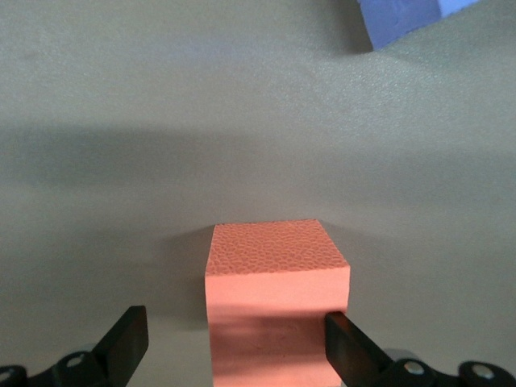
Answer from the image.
**Question:** From the jaws, how far left or right is the purple block located at 389,19?
a) right 6.8 centimeters
b) left 6.8 centimeters
**Answer:** a)

**Question:** Is the orange block located at 276,274 sitting left or right of the fingertips?
a) left
b) right
**Answer:** b)

**Question:** Where along the depth axis is the purple block located at 389,19, counting from the camera?
a) 8.5 centimeters
b) 13.6 centimeters
**Answer:** b)

**Question:** How far into the scene is the orange block located at 276,274, counting from the camera?
a) 7.4 centimeters
b) 22.1 centimeters
c) 4.3 centimeters
d) 12.8 centimeters
**Answer:** d)

